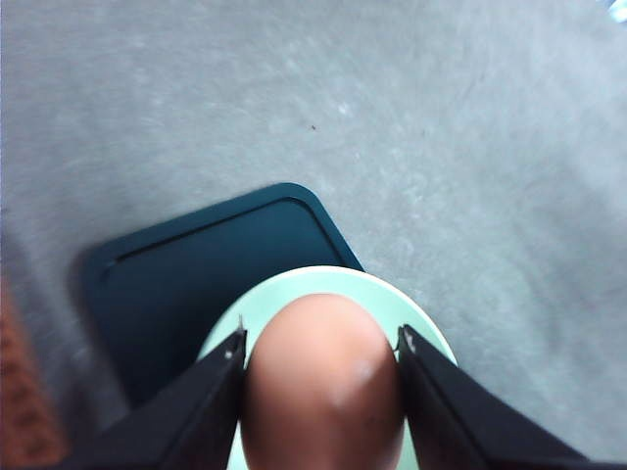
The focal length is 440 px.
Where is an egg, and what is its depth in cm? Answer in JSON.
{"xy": [323, 403], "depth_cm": 9.6}
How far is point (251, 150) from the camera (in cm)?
34.6
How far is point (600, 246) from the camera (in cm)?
40.8
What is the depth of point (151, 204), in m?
0.298
